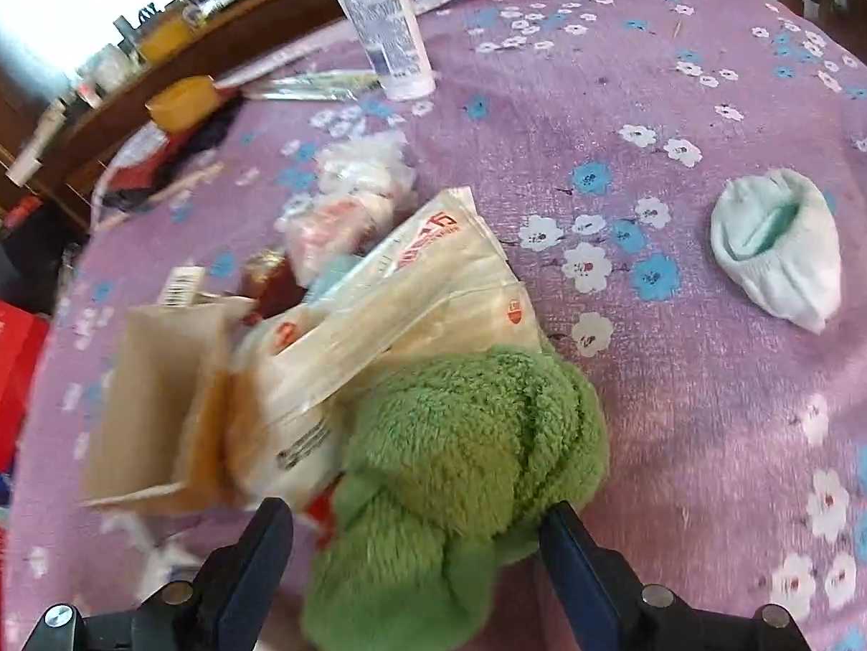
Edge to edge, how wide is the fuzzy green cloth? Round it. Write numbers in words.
six centimetres
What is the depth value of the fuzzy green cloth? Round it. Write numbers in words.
ten centimetres
